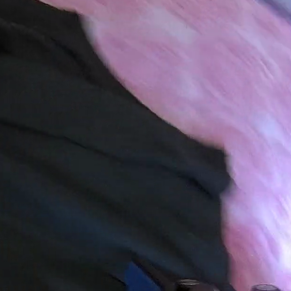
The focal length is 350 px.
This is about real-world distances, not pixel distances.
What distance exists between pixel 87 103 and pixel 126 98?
5.0cm

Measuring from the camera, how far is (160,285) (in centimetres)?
10.2

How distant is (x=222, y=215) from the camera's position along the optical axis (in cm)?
42.7

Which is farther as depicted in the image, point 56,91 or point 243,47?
point 243,47

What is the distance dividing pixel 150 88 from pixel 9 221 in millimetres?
248

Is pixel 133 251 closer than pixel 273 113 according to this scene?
Yes

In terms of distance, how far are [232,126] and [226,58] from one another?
13.4 centimetres

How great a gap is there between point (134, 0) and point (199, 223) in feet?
1.195

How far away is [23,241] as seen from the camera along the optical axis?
0.331 m

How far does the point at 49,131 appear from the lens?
38.6 centimetres

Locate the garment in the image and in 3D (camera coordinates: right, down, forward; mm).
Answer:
[47, 147], at (-109, 2, 383)

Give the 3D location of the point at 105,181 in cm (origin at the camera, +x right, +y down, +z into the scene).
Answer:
(-4.5, 4.0, 39.4)

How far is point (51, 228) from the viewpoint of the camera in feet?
1.140

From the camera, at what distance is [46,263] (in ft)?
1.081

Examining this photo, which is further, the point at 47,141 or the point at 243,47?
the point at 243,47

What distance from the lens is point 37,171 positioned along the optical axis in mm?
370

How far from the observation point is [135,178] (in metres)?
0.410

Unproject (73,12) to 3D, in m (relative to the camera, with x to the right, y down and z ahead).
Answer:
(-0.095, -0.193, 0.478)
